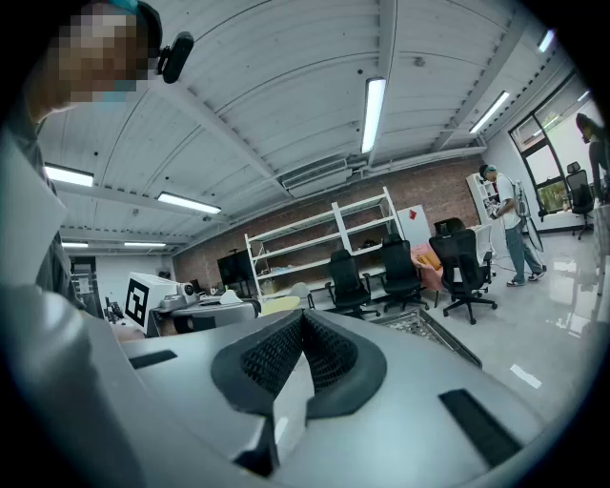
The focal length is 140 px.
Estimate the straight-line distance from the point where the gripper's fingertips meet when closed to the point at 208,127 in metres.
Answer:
1.910

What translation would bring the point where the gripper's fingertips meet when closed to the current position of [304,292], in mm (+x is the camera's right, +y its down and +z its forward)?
(-3, 775, 2177)

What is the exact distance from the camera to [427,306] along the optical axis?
153.4cm

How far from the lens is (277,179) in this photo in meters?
2.727

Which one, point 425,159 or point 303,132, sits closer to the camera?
point 303,132

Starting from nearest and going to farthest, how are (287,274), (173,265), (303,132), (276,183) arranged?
(303,132) < (276,183) < (287,274) < (173,265)

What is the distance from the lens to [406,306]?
1834mm

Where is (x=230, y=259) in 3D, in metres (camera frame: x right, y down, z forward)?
(-1.859, 0.454, 3.338)

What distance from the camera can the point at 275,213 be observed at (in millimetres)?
3548

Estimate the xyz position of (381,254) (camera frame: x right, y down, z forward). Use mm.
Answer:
(1276, 209, 2237)

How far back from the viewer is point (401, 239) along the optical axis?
2.078 meters

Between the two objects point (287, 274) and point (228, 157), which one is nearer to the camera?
point (228, 157)

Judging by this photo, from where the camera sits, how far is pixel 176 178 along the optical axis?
1.772m

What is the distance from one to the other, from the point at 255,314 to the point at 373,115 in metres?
2.062

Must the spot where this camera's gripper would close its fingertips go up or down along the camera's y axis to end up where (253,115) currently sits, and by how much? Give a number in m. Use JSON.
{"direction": "up", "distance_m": 1.520}

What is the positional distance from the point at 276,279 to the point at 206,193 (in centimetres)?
247.4

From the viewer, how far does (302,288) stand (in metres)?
2.347

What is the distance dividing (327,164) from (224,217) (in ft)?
9.967

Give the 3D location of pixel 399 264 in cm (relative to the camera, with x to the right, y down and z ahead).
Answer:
(149.5, 36.4, 203.1)

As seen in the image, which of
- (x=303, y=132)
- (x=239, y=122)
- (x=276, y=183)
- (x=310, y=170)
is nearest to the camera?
(x=239, y=122)

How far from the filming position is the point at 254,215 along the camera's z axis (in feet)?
11.830

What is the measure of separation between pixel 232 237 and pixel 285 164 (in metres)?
2.608

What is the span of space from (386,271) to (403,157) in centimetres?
278.8

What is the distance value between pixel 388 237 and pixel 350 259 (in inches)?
29.41

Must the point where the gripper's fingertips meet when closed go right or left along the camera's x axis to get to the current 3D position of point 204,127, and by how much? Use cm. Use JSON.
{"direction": "left", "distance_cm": 105.2}

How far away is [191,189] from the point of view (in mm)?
2171

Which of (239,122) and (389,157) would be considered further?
(389,157)
